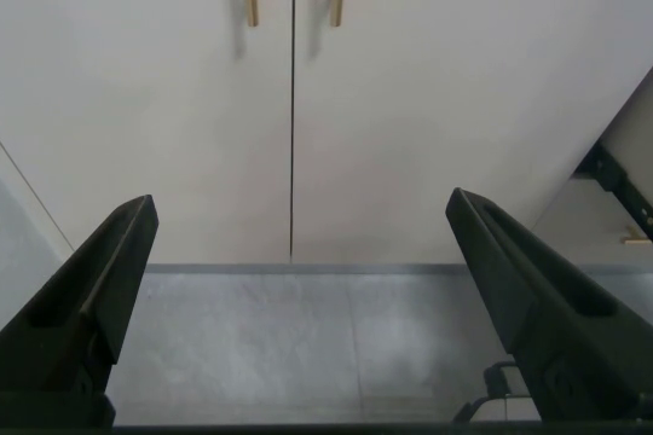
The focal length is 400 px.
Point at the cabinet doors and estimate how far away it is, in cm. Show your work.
Pixel: (373, 109)
Edges: (295, 131), (602, 131)
Size in the image = 602 − 295 = 307 px
True size ≈ 41.8 cm
Distance from the camera = focal length × true size / size in the image = 400 × 41.8 / 307 = 54.5 cm
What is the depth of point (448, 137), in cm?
54.0
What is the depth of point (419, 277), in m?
0.918
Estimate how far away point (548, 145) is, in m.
0.552
